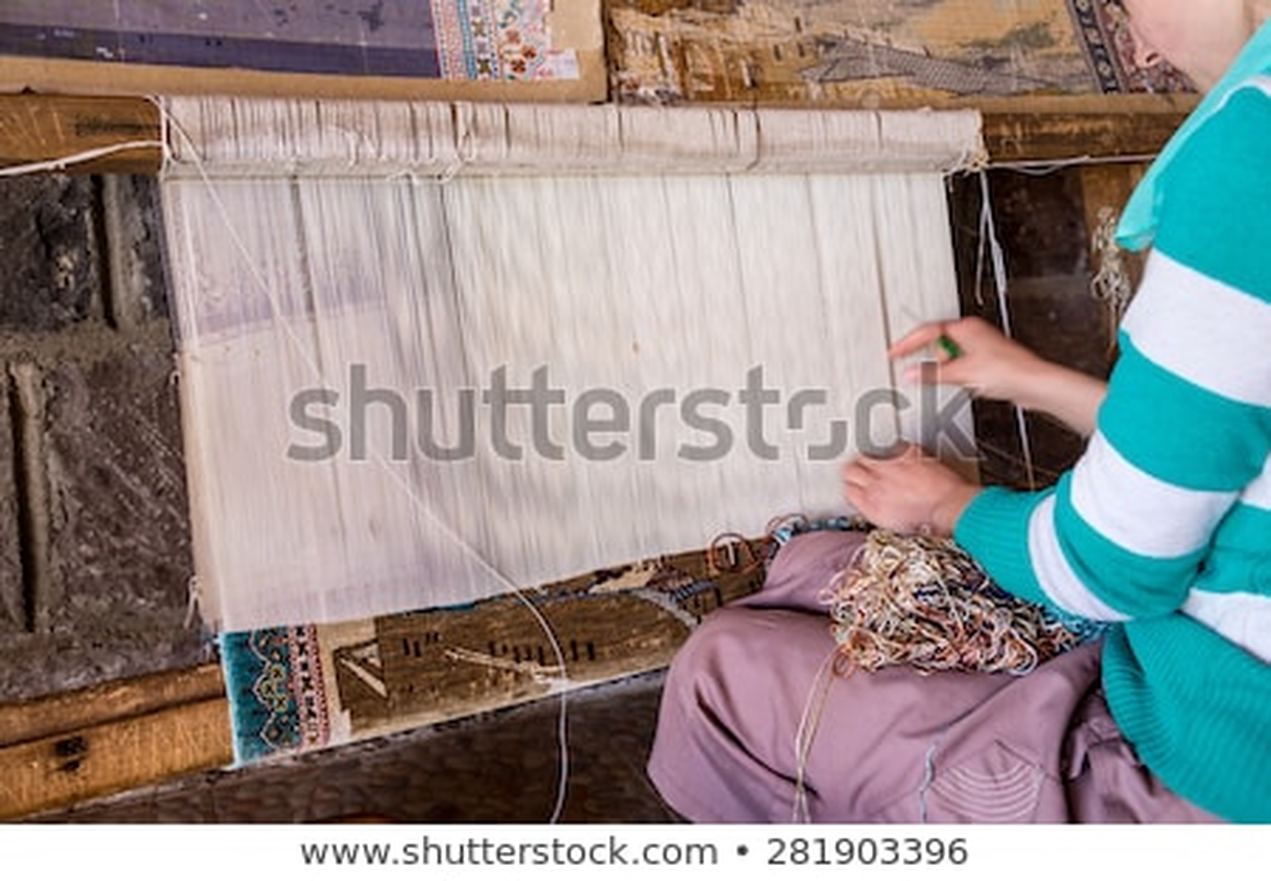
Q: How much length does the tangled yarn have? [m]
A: 0.27 meters
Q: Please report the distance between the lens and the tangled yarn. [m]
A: 1.97 meters
